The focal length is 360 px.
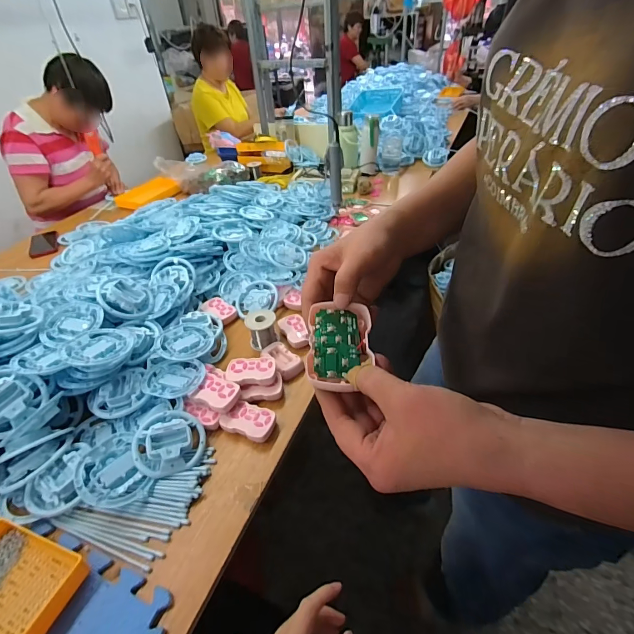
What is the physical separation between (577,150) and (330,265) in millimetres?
204

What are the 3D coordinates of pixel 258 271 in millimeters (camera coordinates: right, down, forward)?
(-146, -114, 901)

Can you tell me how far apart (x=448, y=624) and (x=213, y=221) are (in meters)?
1.240

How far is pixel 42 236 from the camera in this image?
1.293 metres

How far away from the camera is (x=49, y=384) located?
592mm

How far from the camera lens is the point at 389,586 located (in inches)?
39.61

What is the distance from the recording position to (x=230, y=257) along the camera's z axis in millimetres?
933

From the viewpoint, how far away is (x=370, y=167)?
1.480m

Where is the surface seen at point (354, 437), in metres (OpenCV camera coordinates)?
(0.026, 0.084, 0.253)

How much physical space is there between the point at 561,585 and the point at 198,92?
8.689 ft

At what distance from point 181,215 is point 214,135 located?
3.586 ft

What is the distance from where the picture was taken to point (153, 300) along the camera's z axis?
0.766 metres

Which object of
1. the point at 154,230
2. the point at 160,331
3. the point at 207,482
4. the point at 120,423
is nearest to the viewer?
the point at 207,482

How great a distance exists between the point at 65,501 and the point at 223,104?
85.28 inches

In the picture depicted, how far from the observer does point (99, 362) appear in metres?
0.573

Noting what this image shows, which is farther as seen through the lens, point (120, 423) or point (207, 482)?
point (120, 423)

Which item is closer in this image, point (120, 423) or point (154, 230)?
point (120, 423)

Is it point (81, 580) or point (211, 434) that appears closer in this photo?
point (81, 580)

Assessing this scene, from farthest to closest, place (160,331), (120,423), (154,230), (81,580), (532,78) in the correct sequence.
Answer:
(154,230) → (160,331) → (120,423) → (81,580) → (532,78)

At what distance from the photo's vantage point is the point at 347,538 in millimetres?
1086

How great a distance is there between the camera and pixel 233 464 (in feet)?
1.829

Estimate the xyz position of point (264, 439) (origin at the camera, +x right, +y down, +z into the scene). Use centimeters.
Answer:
(-8.2, 19.1, 56.7)

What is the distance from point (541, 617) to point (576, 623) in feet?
0.286
